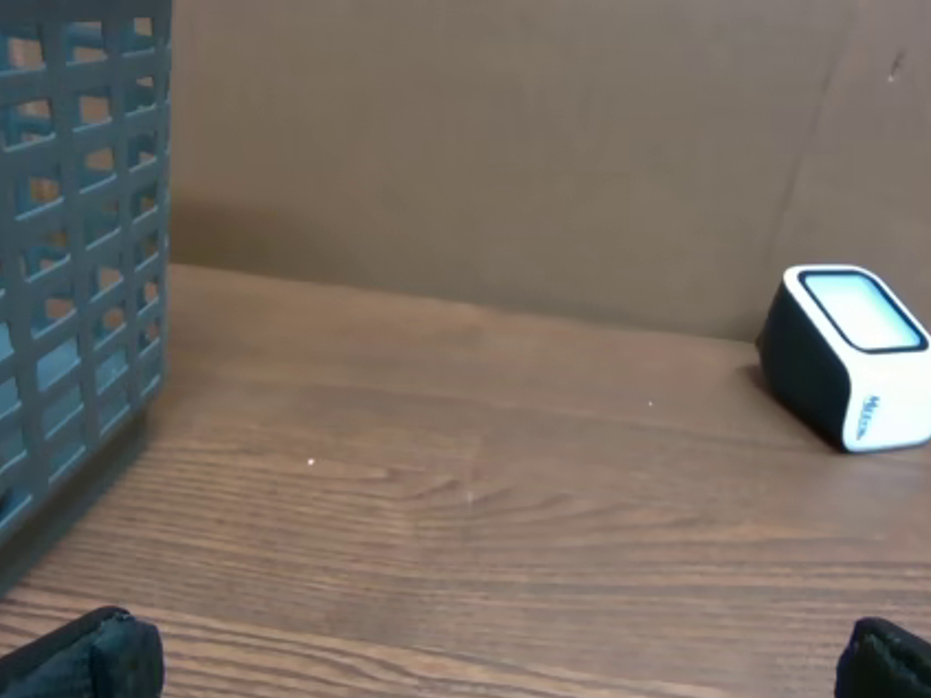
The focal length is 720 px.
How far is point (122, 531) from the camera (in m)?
0.34
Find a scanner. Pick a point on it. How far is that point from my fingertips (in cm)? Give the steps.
Where the fingertips would meet: pixel (483, 651), depth ≈ 9.5 cm
Scanner: pixel (855, 360), depth ≈ 45.7 cm
Forward = object depth − fingertip depth = 45.7 − 9.5 = 36.2 cm
Right of the fingertips ≈ 23.5 cm
Down from the fingertips ≈ -5.8 cm
Distance = √(forward² + right² + down²) = √(36.2² + 23.5² + (-5.8)²) = 43.5 cm
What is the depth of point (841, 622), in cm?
33.8
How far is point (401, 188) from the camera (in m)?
0.60
